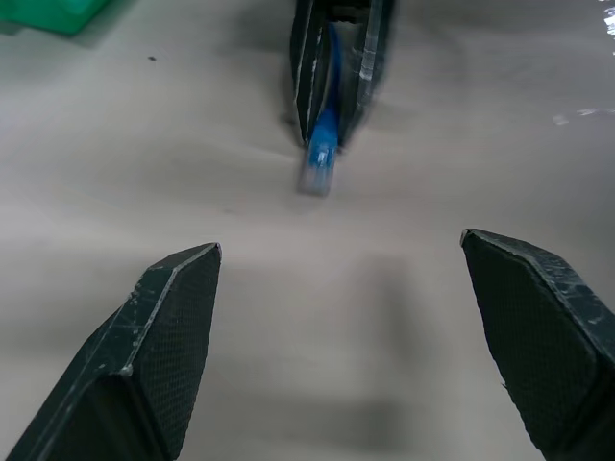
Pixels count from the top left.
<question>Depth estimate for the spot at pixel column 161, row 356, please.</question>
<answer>About 65 millimeters</answer>
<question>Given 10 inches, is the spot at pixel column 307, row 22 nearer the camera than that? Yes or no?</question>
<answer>Yes</answer>
